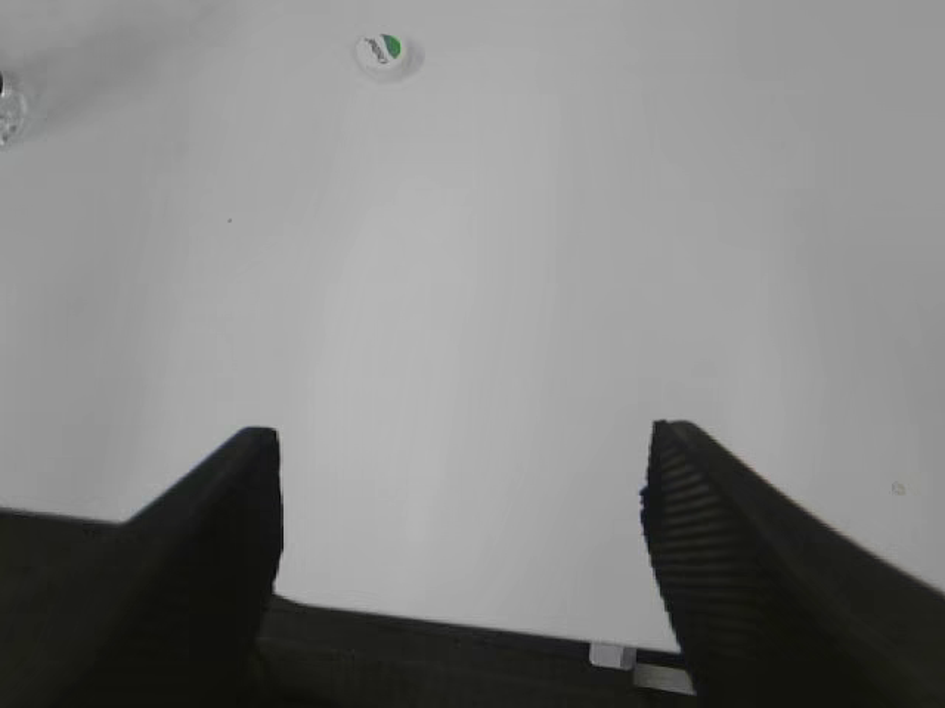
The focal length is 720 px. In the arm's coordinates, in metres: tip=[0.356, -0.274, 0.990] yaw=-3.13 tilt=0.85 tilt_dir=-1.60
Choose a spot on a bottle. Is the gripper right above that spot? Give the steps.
Bottle: at (11, 96)
Where the gripper would land: (441, 587)
Offset right in the picture ≈ -0.240 m
Offset up in the picture ≈ 0.262 m
Picture right, in the arm's axes = (cos(yaw), sin(yaw)) = (cos(-3.13), sin(-3.13)) = (-1.000, -0.012)
Picture up, in the arm's axes = (-sin(yaw), cos(yaw)) = (0.012, -1.000)
Move = offset right * picture right + offset up * picture up = -0.240 * (-1.000, -0.012) + 0.262 * (0.012, -1.000) = (0.243, -0.259) m
Goal = tip + move = (0.356, -0.274) + (0.243, -0.259) = (0.599, -0.533) m
Length of the move = sqrt(0.243^2 + (-0.259)^2) = 0.355 m
Lined up (within 0.02 m)? 0.355 >= 0.02, so no
